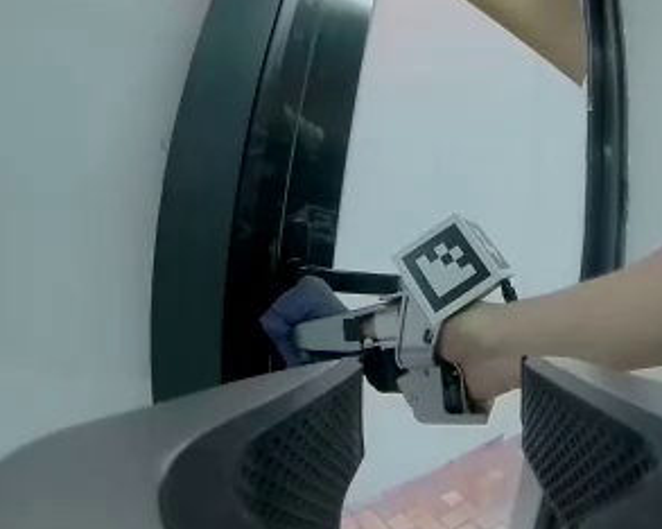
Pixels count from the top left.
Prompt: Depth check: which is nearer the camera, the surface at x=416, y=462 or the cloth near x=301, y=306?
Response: the cloth near x=301, y=306

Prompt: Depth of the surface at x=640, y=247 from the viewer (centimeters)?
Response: ~63.4 centimetres

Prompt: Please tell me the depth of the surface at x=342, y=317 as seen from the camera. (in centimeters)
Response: ~30.5 centimetres

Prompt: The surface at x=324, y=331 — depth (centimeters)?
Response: ~31.5 centimetres

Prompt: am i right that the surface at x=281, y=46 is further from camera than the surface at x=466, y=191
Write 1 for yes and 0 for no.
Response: 0

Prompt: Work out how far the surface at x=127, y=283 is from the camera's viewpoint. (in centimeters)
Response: ~30.5 centimetres

